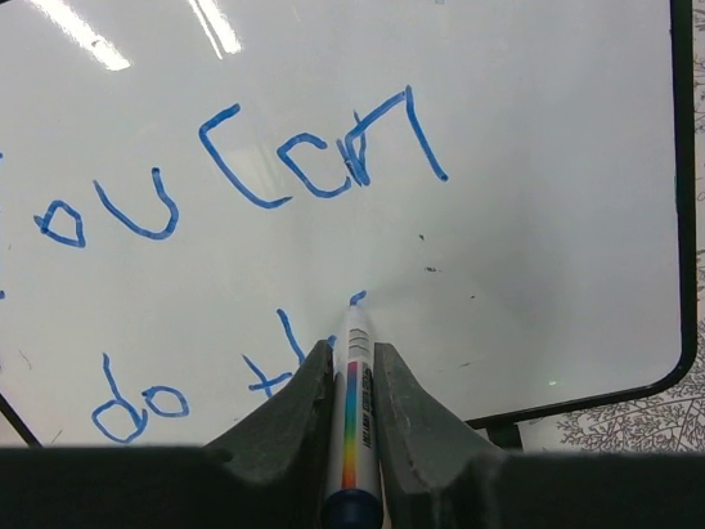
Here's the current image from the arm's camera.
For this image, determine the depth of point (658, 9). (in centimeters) 16.4 centimeters
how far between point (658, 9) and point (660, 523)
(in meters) 0.177 meters
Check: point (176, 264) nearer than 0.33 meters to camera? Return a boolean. True
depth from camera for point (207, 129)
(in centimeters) 19.0 centimeters
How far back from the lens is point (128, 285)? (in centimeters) 22.2 centimeters
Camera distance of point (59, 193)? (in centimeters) 20.4 centimeters
